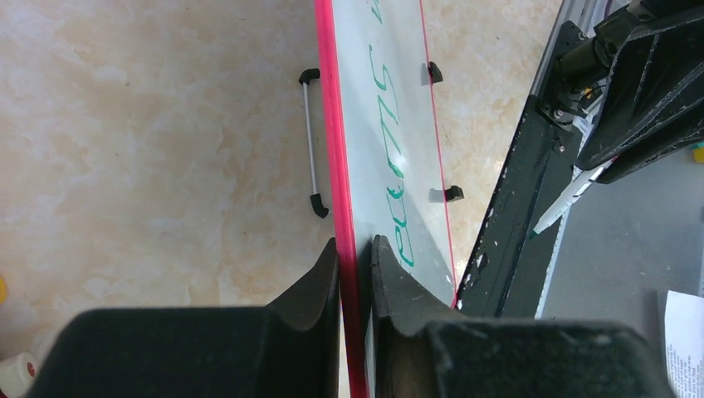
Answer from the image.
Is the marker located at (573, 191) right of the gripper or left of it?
right

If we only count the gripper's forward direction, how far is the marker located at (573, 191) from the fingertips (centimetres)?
~6.8 centimeters

